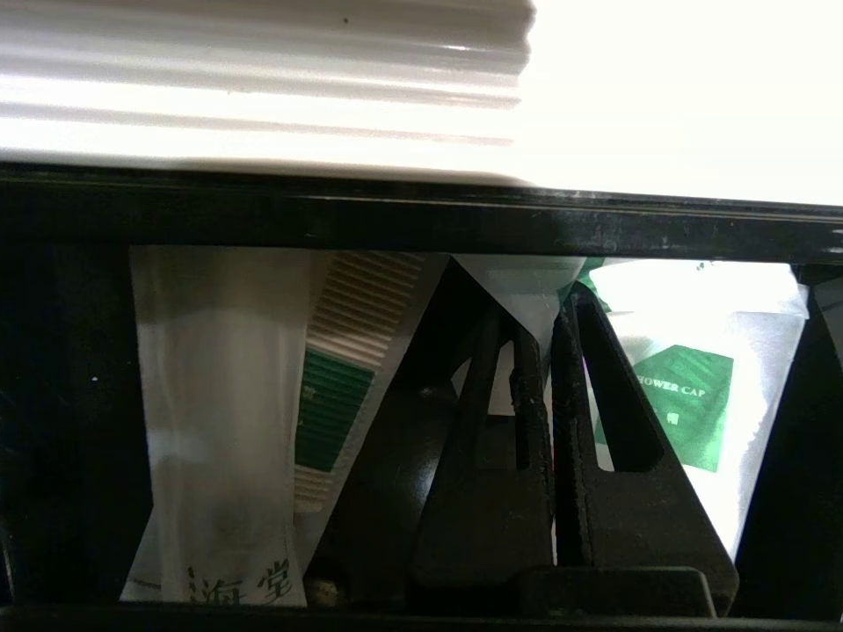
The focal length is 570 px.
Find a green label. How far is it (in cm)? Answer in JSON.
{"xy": [336, 381], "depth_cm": 12.7}
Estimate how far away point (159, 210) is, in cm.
7.0
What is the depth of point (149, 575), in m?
0.135
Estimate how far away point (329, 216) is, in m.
0.074
